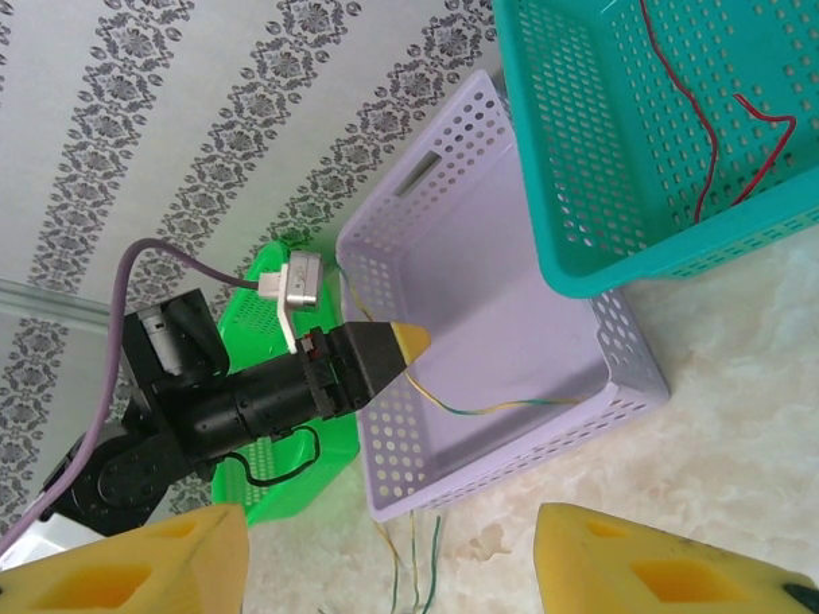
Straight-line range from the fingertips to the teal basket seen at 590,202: 33.3 cm.
